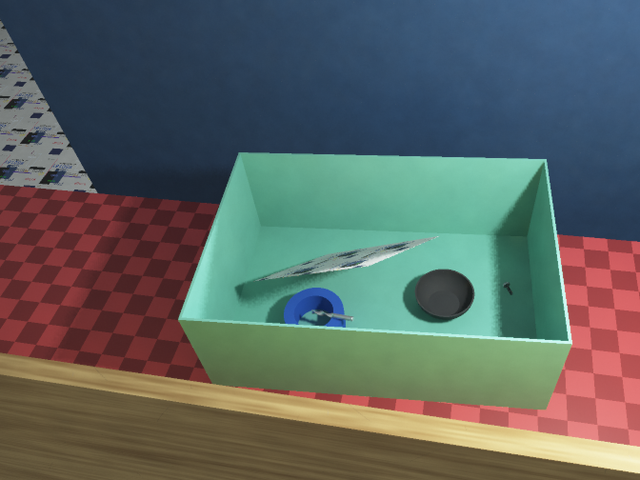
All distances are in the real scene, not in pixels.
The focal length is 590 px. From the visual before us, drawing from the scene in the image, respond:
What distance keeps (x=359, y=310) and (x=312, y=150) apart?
637 mm

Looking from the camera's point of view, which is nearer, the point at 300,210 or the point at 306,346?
the point at 306,346

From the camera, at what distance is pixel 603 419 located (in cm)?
98.1

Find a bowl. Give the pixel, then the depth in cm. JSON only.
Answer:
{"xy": [444, 293], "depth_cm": 117.9}

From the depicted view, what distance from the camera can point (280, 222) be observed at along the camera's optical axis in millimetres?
1344

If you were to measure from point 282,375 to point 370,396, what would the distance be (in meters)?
0.164

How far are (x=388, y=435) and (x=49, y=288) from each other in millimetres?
1073

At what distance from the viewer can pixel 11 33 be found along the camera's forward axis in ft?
5.257

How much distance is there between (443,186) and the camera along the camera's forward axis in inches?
46.52

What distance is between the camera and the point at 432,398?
1.032 metres

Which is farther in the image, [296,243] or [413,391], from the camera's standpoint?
[296,243]

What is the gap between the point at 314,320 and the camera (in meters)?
1.179

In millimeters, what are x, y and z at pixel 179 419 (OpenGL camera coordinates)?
(-123, -158, -530)

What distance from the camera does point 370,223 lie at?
1.300 meters

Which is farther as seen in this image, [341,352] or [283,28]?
[283,28]

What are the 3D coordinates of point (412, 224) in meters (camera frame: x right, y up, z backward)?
(0.202, 0.034, -1.281)

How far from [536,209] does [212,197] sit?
109.7 centimetres

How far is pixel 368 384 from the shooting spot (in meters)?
1.026
